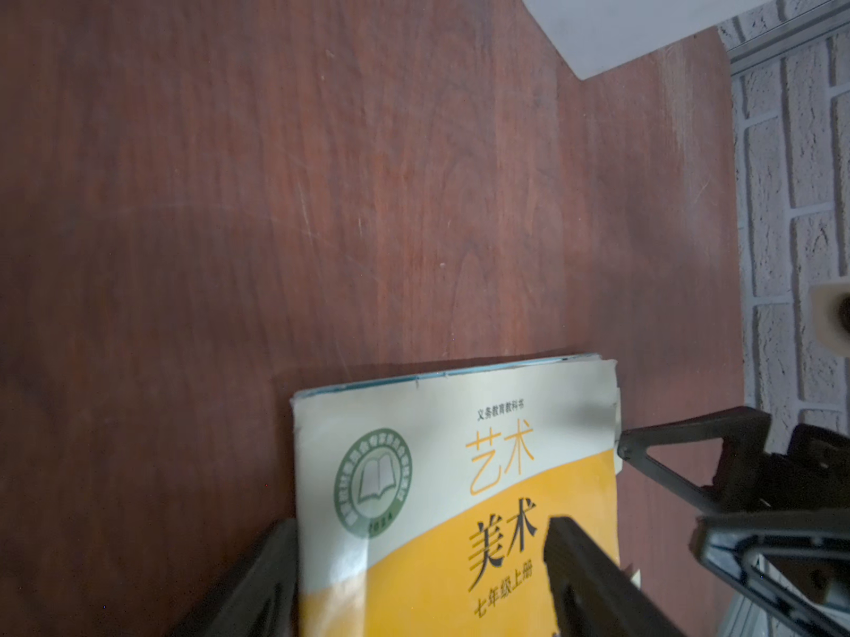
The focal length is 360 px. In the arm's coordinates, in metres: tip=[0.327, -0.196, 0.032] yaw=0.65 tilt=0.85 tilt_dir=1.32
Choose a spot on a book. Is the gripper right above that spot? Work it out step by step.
Book: pixel (441, 463)
Going straight down, the gripper lands at: (381, 494)
Error right in the picture ≈ 0.025 m
Error up in the picture ≈ 0.003 m
Picture right, in the arm's axes = (cos(yaw), sin(yaw)) = (cos(0.65), sin(0.65)) = (0.796, 0.605)
Picture up, in the arm's axes = (-sin(yaw), cos(yaw)) = (-0.605, 0.796)
Move = error right × picture right + error up × picture up = 0.025 × (0.796, 0.605) + 0.003 × (-0.605, 0.796) = (0.018, 0.018) m
New position = tip + move = (0.327, -0.196) + (0.018, 0.018) = (0.345, -0.178) m
Distance to move = √(0.018² + 0.018²) = 0.025 m
Lined up (within 0.02 m)? 0.025 ≥ 0.02, so no
